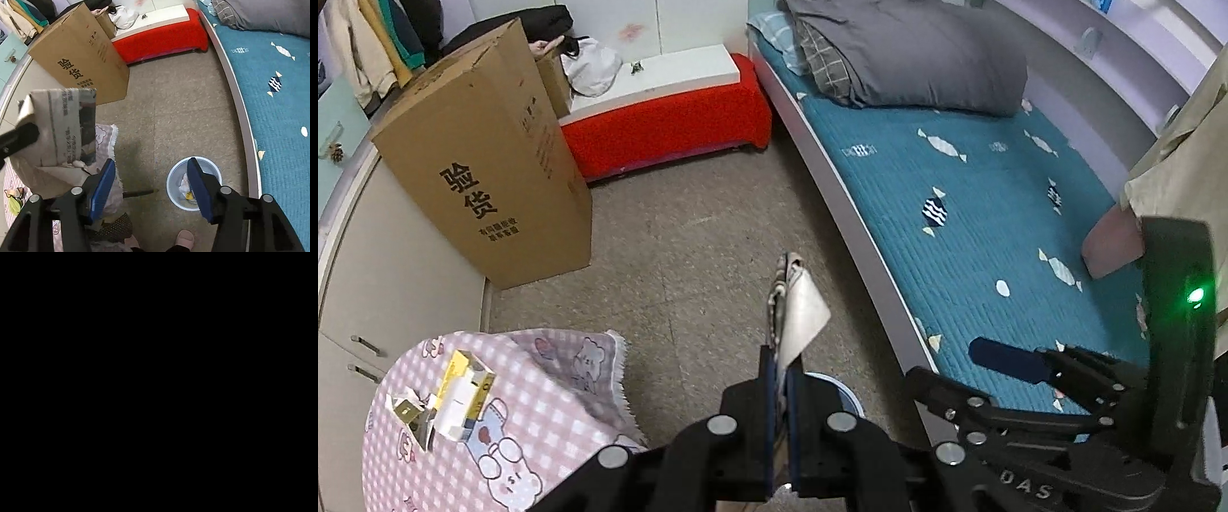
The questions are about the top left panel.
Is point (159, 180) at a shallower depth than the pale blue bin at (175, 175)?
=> nope
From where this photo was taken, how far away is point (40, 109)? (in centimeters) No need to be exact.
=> 11
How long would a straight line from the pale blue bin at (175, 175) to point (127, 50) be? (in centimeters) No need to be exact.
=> 109
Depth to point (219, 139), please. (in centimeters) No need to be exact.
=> 91
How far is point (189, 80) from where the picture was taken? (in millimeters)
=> 1172
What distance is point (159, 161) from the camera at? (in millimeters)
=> 981
